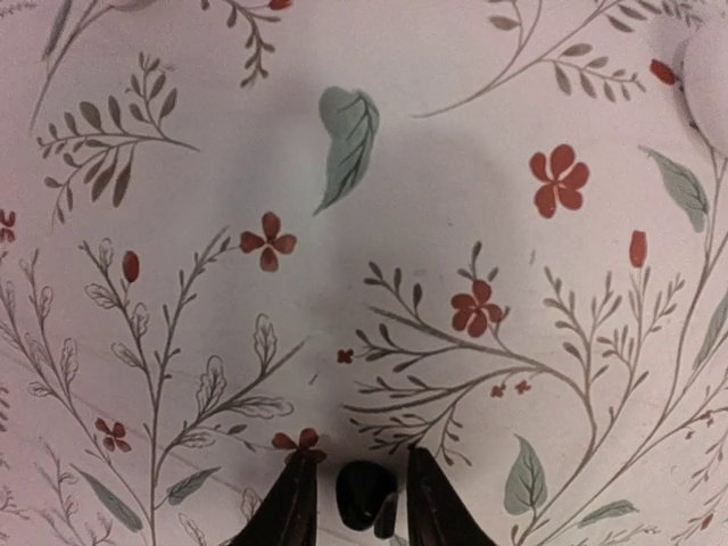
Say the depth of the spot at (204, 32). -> 77 mm
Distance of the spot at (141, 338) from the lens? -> 91 mm
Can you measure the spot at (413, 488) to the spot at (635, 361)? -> 69 mm
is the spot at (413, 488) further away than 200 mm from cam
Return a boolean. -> false
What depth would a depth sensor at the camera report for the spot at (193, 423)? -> 95 mm
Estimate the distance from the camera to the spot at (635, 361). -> 87 mm
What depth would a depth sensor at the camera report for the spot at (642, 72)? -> 73 mm
